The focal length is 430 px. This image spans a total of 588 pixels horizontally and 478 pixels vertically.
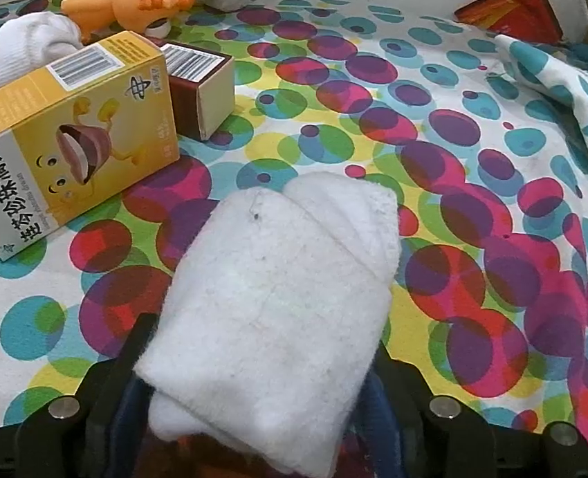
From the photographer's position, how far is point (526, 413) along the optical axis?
0.421 ft

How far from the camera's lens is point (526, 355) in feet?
0.464

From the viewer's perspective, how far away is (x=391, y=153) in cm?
19.8

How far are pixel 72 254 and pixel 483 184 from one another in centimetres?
18.5

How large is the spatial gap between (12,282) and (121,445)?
0.103 meters

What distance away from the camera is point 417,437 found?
73mm

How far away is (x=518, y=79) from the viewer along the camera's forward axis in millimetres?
247

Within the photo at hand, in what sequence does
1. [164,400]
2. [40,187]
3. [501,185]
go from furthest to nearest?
1. [501,185]
2. [40,187]
3. [164,400]

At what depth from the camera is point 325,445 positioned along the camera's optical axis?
0.274 ft

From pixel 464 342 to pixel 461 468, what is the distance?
0.288 feet

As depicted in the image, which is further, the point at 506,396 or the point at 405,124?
the point at 405,124

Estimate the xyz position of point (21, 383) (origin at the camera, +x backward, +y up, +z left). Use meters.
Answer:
(-0.116, -0.051, 0.090)

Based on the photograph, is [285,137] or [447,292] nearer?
[447,292]

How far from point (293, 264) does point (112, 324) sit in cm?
8.0

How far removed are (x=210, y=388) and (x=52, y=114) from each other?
0.365ft

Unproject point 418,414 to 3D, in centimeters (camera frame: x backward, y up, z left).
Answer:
(-7.8, -3.5, -2.6)

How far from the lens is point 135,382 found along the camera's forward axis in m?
0.083

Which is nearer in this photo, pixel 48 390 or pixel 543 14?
pixel 48 390

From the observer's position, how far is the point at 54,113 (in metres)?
0.127

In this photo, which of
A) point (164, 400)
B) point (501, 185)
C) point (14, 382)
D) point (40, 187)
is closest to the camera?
point (164, 400)

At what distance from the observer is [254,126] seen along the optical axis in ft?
0.662

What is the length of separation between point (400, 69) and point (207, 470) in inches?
9.27

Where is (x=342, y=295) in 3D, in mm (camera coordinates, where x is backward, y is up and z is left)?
(-92, -12, -11)
